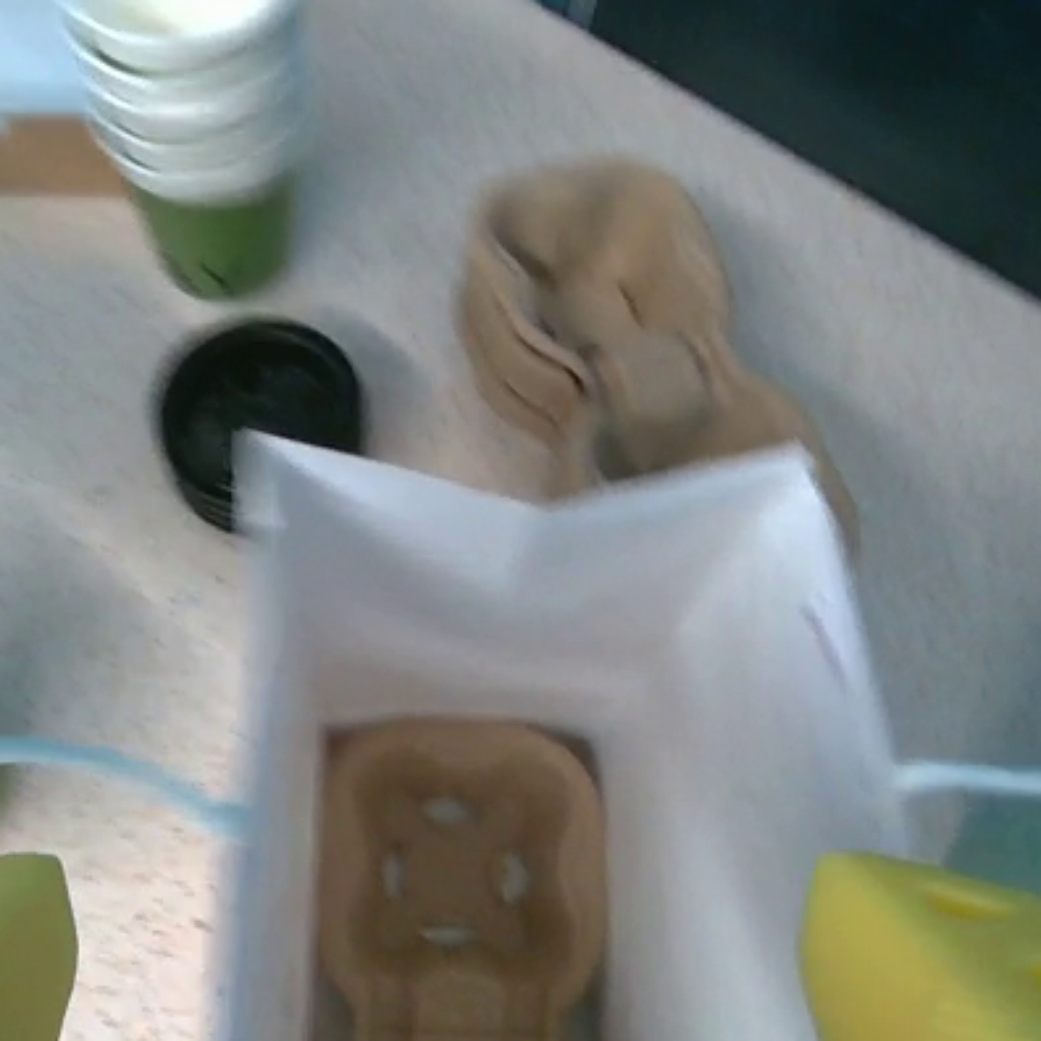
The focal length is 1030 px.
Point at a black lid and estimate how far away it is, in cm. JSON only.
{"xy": [266, 374], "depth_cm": 45.7}
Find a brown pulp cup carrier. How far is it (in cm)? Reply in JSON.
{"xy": [463, 881], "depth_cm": 40.3}
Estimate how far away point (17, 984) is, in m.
0.083
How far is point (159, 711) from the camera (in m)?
0.434
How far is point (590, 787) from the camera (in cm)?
38.9
